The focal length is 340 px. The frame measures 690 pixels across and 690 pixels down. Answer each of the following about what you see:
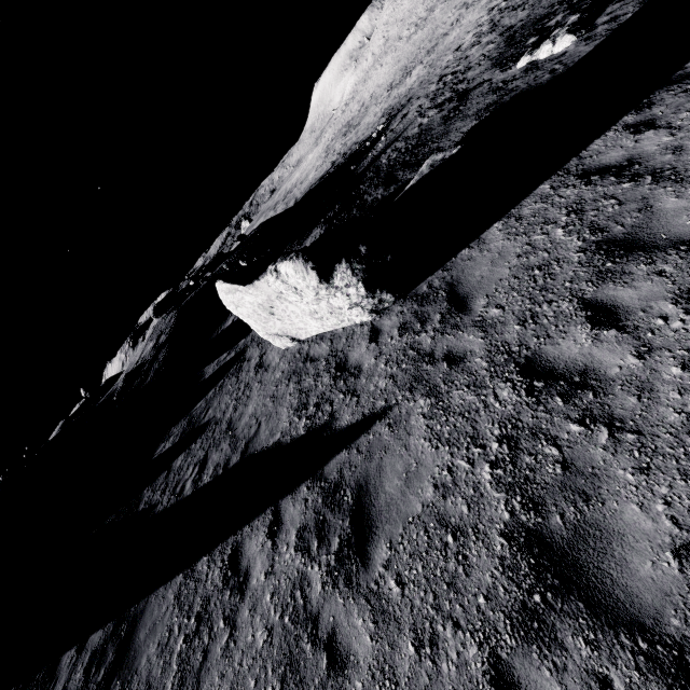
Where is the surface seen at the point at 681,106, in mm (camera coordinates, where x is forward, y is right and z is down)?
(5516, 5386, -3818)

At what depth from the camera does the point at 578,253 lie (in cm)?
510

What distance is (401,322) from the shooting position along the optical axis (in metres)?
7.12

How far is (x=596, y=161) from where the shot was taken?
6.11m

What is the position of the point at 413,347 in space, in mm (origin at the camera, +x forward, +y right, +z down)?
(6375, 1265, 50)

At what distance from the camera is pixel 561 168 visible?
668cm

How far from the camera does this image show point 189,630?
5.79m

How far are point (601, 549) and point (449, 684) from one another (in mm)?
1823

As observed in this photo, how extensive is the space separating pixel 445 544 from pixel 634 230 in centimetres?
480

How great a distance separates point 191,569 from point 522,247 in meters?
8.67

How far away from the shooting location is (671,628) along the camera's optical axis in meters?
2.48

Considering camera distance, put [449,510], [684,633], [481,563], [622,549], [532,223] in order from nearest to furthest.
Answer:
[684,633], [622,549], [481,563], [449,510], [532,223]

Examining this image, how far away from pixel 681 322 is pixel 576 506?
224 centimetres

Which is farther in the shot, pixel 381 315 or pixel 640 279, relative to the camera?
pixel 381 315

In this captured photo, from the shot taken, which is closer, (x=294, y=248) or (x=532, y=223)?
(x=532, y=223)

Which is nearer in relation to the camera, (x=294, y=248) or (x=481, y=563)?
(x=481, y=563)

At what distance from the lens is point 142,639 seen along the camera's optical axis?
638 centimetres

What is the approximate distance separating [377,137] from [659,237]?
24544mm

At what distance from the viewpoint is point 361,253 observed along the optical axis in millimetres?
7078

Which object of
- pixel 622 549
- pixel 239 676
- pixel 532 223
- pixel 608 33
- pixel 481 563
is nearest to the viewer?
pixel 622 549

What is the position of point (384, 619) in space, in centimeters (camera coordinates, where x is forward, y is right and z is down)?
(382, 44, 304)

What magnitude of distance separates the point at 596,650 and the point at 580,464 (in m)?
1.48

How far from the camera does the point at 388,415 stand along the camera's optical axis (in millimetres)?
5723
